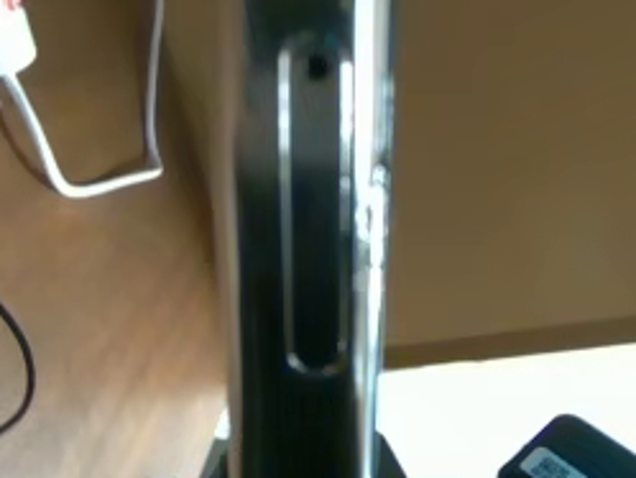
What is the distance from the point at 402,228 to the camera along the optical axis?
3.038ft

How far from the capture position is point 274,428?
0.062 meters

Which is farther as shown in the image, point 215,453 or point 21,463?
point 215,453

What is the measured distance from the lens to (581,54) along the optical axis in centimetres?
83.0

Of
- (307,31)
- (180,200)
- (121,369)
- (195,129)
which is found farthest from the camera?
(195,129)

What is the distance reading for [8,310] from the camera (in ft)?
1.691

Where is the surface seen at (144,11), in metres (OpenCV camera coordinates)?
(-0.180, -0.236, 0.846)

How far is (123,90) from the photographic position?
2.481 ft

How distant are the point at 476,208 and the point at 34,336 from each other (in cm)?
51.7

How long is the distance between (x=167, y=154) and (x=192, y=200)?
7.5 cm

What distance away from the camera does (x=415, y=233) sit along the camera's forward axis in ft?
3.040

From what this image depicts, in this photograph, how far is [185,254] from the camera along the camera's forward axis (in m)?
0.843

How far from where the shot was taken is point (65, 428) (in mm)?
559

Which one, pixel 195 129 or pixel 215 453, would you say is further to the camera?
pixel 195 129

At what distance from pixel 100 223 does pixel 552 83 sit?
47.7 centimetres

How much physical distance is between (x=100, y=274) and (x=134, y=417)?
11.5 cm

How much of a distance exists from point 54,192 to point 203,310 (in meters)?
0.297

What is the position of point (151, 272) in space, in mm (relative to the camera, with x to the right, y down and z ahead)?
(-149, 29, 752)

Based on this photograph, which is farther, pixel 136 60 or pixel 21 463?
pixel 136 60

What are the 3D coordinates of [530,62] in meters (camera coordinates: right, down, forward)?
(0.218, -0.182, 0.842)

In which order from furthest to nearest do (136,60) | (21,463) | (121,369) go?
(136,60)
(121,369)
(21,463)

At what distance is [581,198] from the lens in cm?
88.0

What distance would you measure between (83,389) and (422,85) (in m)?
0.473
